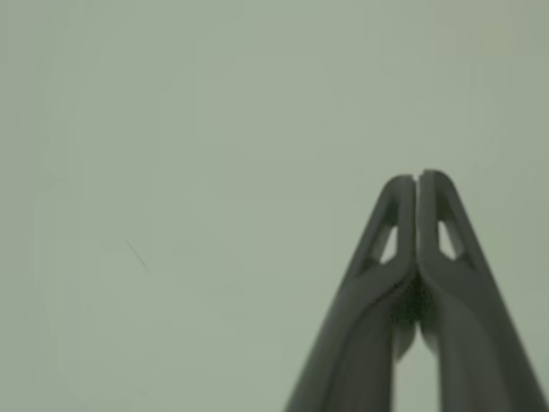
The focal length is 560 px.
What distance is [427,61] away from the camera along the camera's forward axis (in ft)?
1.659

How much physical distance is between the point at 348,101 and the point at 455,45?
0.374 feet

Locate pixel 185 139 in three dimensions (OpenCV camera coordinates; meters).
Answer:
(-0.080, -0.063, 0.544)

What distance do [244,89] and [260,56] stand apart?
0.034 meters

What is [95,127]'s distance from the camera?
0.540 meters

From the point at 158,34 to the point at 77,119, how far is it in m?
0.111

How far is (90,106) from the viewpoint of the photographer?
0.527 metres

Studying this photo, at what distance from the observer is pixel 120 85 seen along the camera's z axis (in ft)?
1.686

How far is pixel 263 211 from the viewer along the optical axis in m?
0.601

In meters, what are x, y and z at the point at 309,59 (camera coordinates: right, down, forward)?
(0.031, -0.132, 0.501)

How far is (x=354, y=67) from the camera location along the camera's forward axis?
506 millimetres

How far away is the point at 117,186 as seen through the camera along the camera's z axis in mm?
582

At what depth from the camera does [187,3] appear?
1.562 ft

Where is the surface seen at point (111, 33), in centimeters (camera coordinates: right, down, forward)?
(-13.3, -14.4, 49.0)

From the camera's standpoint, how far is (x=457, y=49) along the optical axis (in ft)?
1.634

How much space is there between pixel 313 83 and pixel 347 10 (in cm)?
7.3
